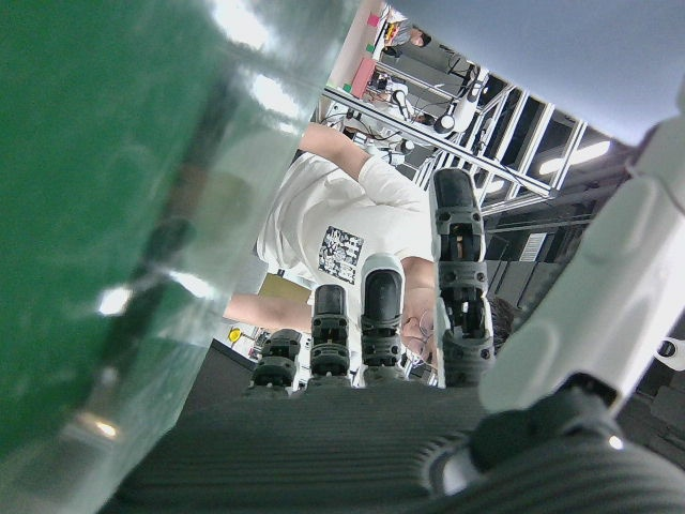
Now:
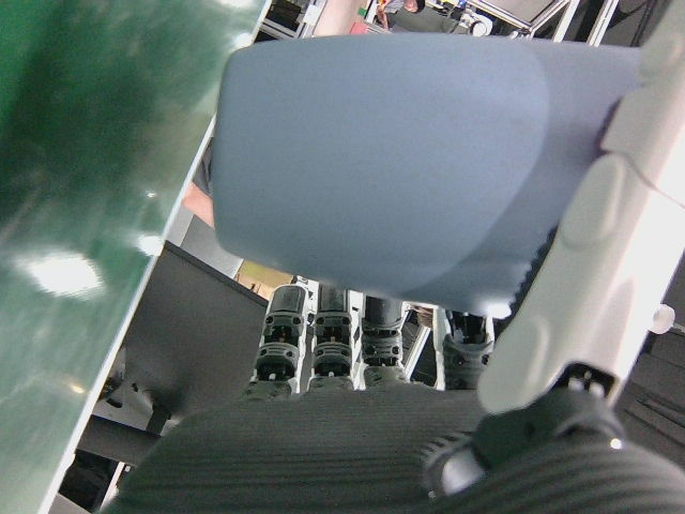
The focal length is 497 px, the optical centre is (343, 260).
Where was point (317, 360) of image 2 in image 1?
on the gripper
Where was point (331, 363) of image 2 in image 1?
on the gripper
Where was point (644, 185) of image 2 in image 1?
moved
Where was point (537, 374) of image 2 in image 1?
moved
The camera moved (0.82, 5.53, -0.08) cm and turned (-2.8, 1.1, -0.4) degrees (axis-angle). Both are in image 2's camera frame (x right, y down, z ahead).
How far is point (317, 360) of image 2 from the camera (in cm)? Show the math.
Match in image 1: it moves with the camera, so can't triangulate
Depth ~ 20.3 cm
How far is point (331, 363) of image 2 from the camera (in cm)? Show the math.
Match in image 1: it moves with the camera, so can't triangulate
Depth ~ 19.8 cm
